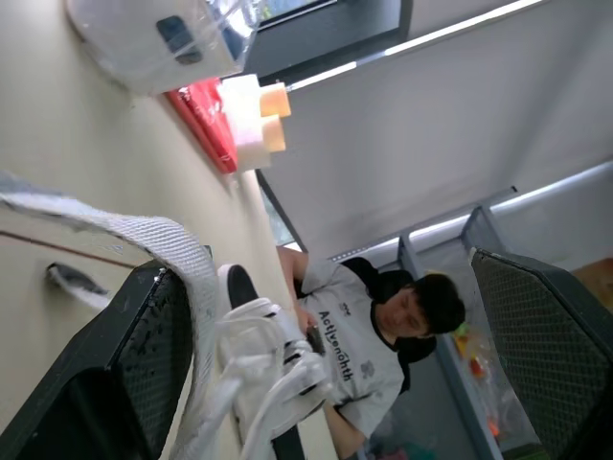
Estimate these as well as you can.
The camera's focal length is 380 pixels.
[request] The spot at (146,406) or the spot at (237,271), farther from camera?
[reply] spot at (237,271)
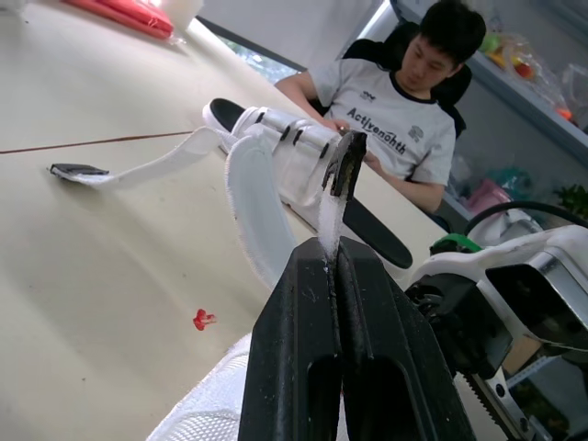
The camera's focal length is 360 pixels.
[request] The spot at (181,387) or the spot at (236,114), farther from camera?
[reply] spot at (236,114)
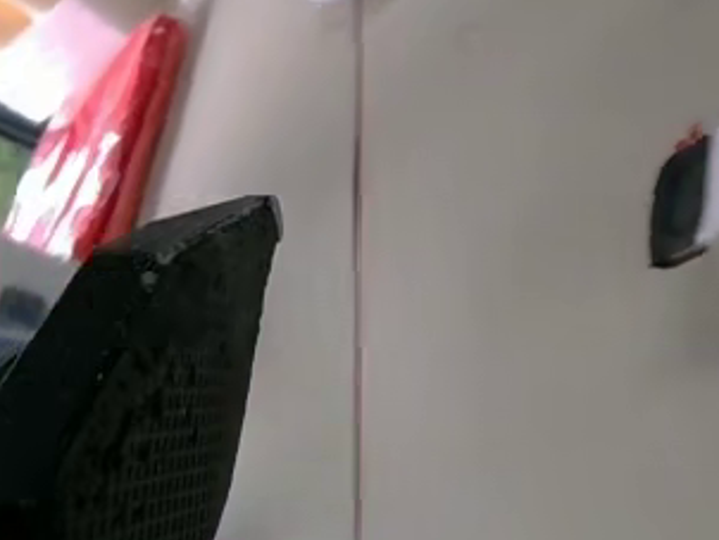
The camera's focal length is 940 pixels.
[request] The spot at (117,93) or the spot at (10,372), farther from camera?
[reply] spot at (117,93)
